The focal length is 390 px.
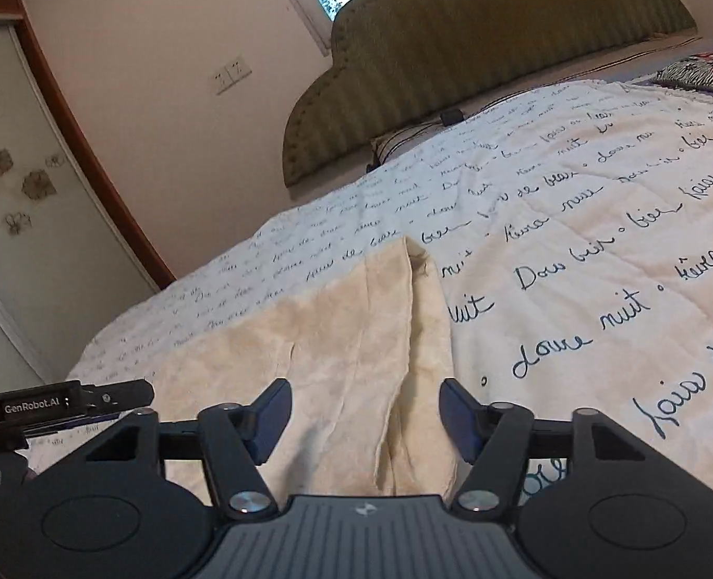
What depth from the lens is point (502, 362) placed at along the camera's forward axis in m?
0.20

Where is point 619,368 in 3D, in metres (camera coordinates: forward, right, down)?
(0.150, 0.123, 0.037)

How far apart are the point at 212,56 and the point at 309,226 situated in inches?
46.12

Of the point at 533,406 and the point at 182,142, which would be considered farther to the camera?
the point at 182,142

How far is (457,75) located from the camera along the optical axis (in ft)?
4.15

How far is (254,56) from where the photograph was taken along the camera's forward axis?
4.239ft

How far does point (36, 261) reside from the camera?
104.6 centimetres

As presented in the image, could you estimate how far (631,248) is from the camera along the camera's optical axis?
0.21 m

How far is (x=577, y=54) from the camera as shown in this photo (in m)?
1.17

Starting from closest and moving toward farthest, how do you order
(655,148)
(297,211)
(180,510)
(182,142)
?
(180,510) → (655,148) → (297,211) → (182,142)

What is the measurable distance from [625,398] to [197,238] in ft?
5.73

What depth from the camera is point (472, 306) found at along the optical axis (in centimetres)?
24.8

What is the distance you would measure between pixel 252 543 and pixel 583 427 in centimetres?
7.5

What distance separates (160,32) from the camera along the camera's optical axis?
1217mm

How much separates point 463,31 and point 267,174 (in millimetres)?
957

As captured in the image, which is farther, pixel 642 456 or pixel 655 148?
pixel 655 148

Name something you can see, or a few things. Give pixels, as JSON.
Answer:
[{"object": "pants", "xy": [327, 343]}]

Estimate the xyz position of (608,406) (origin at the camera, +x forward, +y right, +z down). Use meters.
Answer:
(0.138, 0.109, 0.050)
